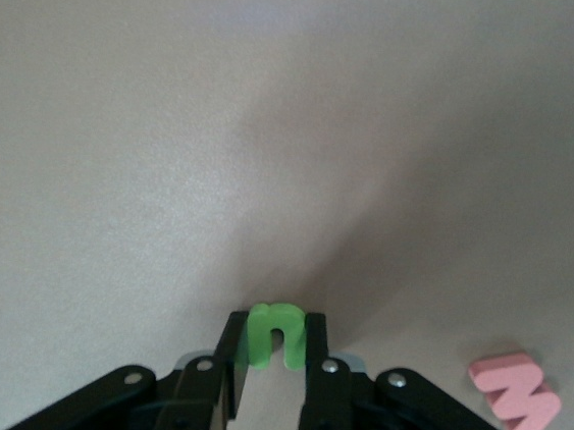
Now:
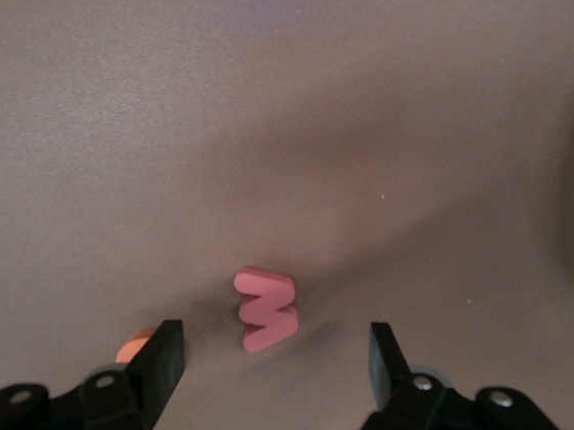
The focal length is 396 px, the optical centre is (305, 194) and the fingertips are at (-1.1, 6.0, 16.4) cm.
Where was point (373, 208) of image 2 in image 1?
out of view
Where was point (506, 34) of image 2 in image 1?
out of view
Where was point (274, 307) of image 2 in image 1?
[527, 392]
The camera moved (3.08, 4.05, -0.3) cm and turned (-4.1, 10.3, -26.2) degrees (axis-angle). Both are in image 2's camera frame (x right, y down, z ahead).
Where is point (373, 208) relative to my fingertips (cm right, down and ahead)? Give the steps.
Same point in image 1: out of view, so can't triangulate
Depth: about 16.8 cm
Right of the camera = (x - centre x) * depth / focal length = (373 - 305) * 16.8 / 396 = 2.9 cm
Down from the camera = (y - centre y) * depth / focal length = (208 - 194) * 16.8 / 396 = 0.6 cm
Offset = (right, down, depth) - fingertips = (2.9, 0.6, 16.8) - (-1.1, 6.0, 16.4) = (4.0, -5.4, 0.4) cm
Between the fingers? no
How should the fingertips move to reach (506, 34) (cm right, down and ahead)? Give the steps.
Same point in image 1: out of view, so can't triangulate
Depth: about 15.8 cm
Right of the camera = (x - centre x) * depth / focal length = (506 - 305) * 15.8 / 396 = 8.0 cm
Down from the camera = (y - centre y) * depth / focal length = (34 - 194) * 15.8 / 396 = -6.4 cm
Offset = (right, down, depth) - fingertips = (8.0, -6.4, 15.8) - (-1.1, 6.0, 16.4) = (9.1, -12.4, -0.6) cm
Between the fingers? no
